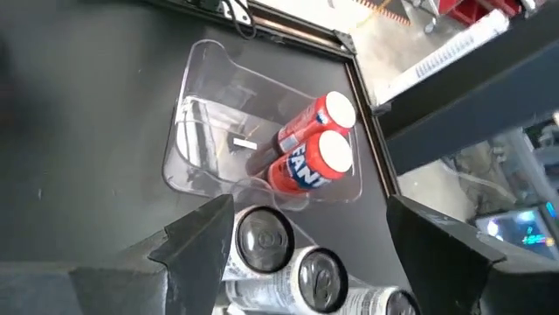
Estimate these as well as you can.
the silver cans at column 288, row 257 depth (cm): 23.2
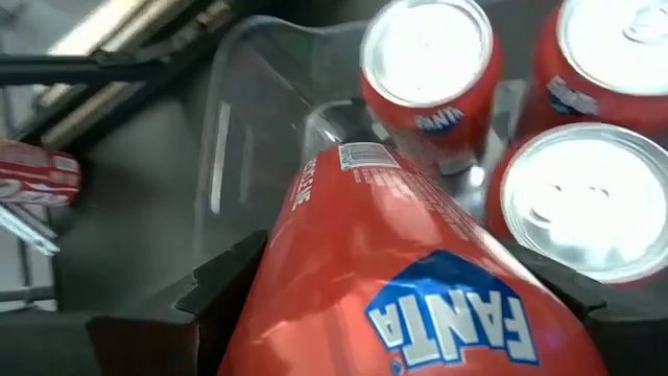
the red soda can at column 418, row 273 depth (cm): 5.5
